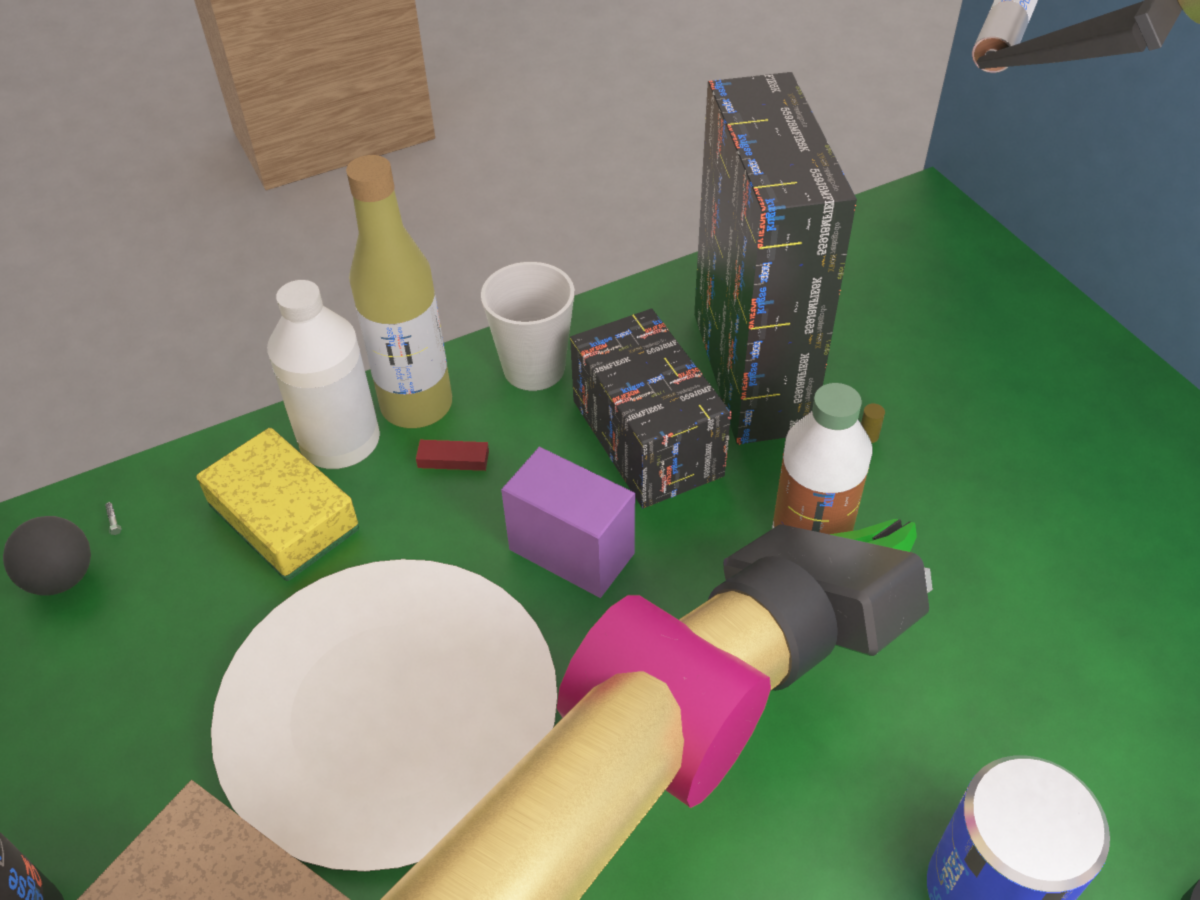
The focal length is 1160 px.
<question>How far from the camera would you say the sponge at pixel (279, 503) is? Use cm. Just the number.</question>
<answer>84.5</answer>
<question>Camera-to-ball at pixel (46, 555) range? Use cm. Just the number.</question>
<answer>80.3</answer>
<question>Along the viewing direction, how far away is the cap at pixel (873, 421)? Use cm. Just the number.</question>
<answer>90.1</answer>
